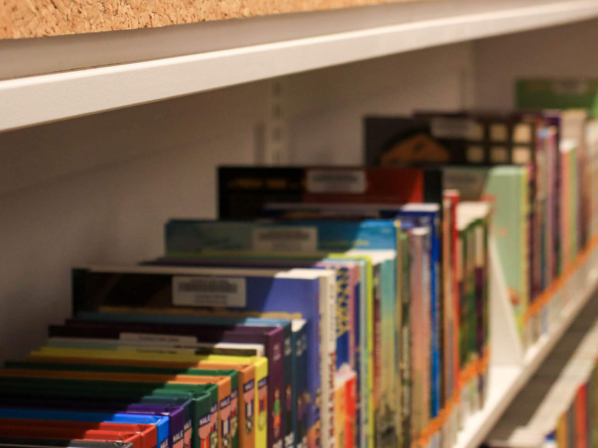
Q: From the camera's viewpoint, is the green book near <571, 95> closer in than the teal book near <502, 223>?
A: No
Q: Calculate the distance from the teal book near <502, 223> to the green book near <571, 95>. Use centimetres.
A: 58
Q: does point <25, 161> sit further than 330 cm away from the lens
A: No
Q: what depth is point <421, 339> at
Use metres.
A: 1.99
